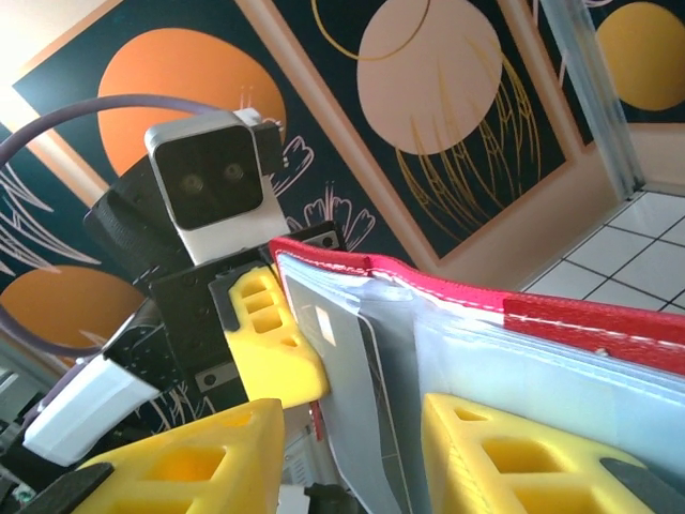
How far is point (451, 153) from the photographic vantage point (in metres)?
0.74

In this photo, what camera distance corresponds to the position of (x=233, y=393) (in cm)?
21.7

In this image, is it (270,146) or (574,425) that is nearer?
(574,425)

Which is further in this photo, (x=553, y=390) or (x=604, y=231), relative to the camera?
(x=604, y=231)

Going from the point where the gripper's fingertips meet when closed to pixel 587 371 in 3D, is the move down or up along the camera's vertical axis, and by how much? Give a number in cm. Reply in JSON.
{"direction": "up", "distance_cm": 1.7}

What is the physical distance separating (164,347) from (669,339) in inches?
11.72

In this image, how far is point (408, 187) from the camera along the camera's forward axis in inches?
29.07

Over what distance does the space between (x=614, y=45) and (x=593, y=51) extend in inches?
1.37

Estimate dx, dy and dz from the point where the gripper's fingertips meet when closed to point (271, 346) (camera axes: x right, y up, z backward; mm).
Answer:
(-26, 6, -49)

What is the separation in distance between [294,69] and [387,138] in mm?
184

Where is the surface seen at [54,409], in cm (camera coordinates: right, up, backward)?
(-25.5, -13.1, -37.1)

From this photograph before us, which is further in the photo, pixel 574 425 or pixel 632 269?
pixel 632 269

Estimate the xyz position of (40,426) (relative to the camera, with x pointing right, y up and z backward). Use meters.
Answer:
(-0.273, -0.149, -0.378)

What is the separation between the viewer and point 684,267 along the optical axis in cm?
60.8

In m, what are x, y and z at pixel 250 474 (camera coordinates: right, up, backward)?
(-0.014, -0.034, -0.066)

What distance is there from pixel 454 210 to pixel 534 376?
732mm

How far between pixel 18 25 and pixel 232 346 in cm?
62.6

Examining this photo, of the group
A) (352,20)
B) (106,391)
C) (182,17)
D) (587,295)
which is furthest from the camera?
(587,295)

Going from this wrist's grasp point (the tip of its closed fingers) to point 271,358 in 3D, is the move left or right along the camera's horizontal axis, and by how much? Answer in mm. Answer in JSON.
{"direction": "left", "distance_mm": 26}

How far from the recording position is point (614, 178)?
0.83 metres

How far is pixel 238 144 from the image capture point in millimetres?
181

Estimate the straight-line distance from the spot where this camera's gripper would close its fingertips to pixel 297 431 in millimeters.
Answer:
794

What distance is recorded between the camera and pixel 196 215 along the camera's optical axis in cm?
18.9

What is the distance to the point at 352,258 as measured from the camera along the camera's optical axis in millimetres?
112

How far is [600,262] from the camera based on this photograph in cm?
70.5

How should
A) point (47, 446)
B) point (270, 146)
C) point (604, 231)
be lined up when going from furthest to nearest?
point (604, 231) → point (47, 446) → point (270, 146)
